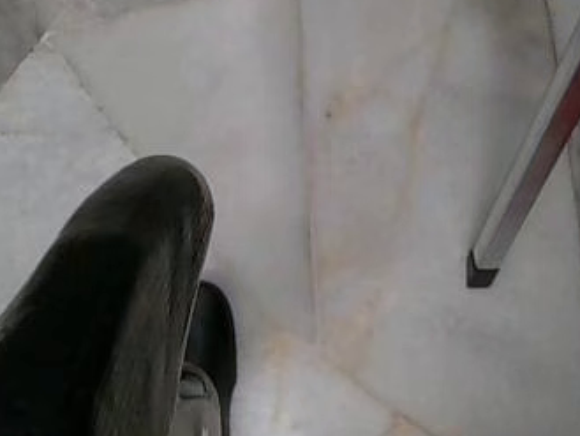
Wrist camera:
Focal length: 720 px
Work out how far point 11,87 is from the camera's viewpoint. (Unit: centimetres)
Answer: 63.8
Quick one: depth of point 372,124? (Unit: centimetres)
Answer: 64.7
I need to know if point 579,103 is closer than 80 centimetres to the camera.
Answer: yes
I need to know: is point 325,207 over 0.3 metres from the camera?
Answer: yes
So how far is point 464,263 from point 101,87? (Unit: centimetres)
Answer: 36.8
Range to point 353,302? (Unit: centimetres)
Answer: 65.0
